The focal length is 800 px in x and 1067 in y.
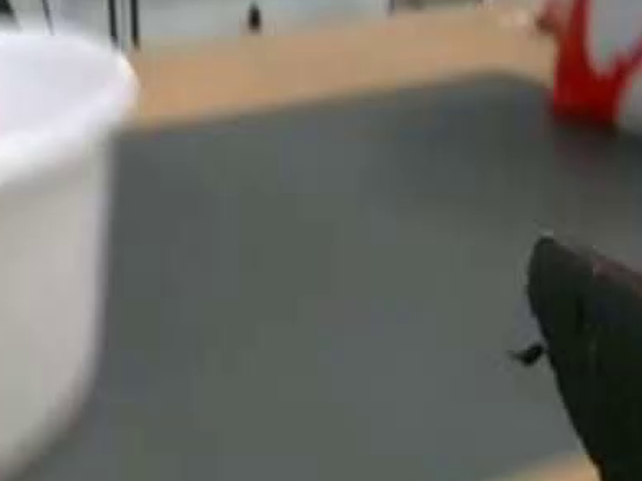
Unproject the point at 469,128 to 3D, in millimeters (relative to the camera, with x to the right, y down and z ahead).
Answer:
(108, -64, 641)

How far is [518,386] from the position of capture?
366mm

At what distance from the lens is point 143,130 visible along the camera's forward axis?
2.020 feet

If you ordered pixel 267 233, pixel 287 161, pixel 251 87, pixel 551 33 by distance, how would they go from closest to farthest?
pixel 267 233
pixel 287 161
pixel 251 87
pixel 551 33

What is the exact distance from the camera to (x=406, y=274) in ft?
1.451

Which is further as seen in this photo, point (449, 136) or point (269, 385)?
point (449, 136)

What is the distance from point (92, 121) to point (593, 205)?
354 millimetres

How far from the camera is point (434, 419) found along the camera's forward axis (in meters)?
0.342

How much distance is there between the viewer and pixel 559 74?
660mm

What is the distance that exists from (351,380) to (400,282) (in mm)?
84

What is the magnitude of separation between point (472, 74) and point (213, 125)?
0.272 metres

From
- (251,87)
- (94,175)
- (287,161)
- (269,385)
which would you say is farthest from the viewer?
(251,87)

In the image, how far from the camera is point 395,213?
506 mm

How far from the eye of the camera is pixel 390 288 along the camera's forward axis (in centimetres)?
42.8

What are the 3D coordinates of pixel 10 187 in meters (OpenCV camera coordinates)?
(-0.100, -0.013, 0.246)

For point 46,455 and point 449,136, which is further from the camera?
point 449,136

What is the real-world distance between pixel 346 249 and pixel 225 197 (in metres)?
0.095

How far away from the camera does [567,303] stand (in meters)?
0.127

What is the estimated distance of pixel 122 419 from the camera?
0.321 m

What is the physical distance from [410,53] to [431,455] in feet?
1.843

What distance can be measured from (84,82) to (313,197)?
0.696 ft

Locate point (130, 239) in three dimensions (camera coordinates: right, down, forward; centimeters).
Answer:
(-11.2, -0.1, 45.6)

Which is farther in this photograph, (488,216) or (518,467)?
(488,216)
